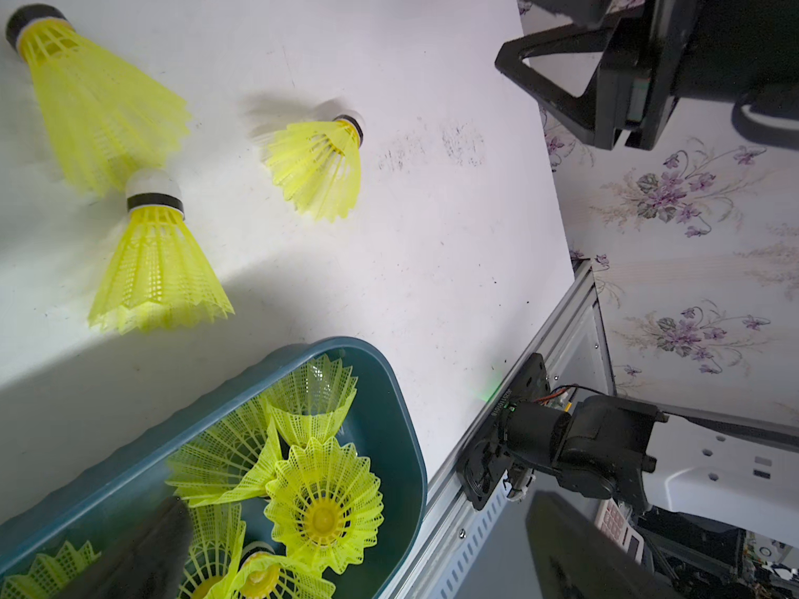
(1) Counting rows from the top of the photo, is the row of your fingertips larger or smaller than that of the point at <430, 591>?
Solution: smaller
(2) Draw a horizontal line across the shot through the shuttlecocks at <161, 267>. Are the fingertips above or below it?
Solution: below
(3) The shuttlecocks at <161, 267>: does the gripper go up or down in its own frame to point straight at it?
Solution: up
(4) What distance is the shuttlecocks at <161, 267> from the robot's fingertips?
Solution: 14 cm
